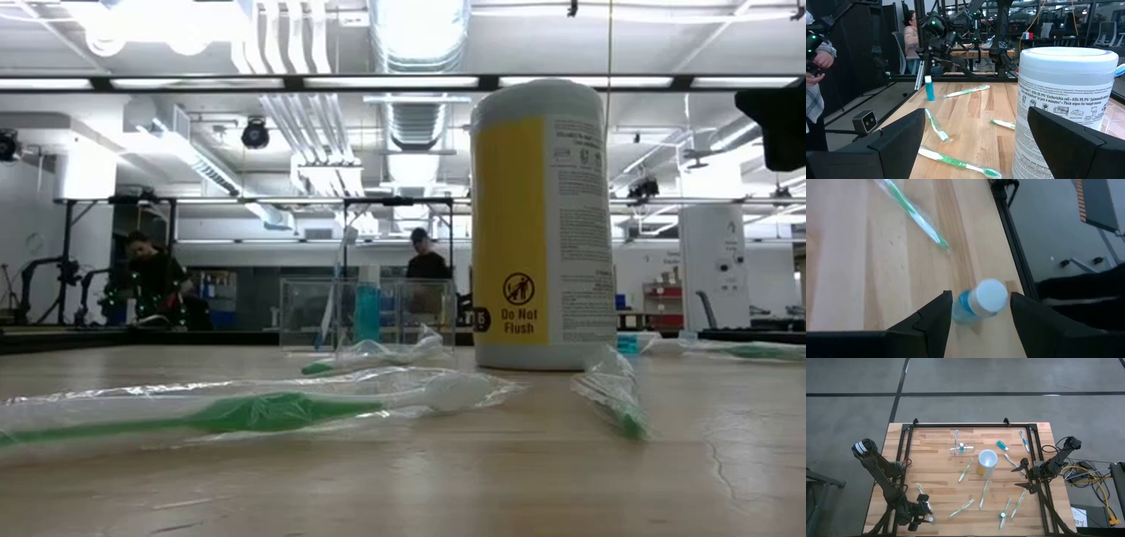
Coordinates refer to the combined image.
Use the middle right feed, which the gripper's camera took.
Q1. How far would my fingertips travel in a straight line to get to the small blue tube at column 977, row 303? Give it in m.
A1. About 0.007 m.

